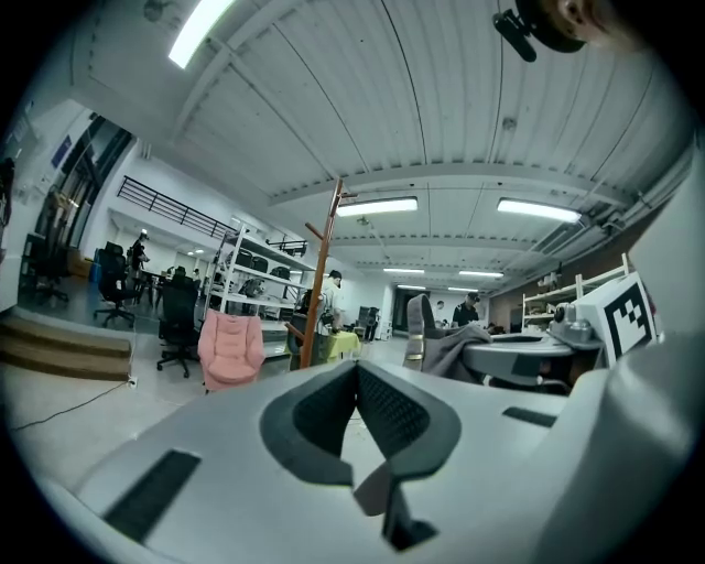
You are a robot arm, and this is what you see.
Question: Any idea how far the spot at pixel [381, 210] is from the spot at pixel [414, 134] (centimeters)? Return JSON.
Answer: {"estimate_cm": 98}

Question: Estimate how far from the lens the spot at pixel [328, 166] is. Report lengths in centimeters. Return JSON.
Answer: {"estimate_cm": 184}

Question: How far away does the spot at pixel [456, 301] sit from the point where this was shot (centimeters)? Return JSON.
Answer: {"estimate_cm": 452}

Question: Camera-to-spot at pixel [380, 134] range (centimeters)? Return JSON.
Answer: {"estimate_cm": 133}

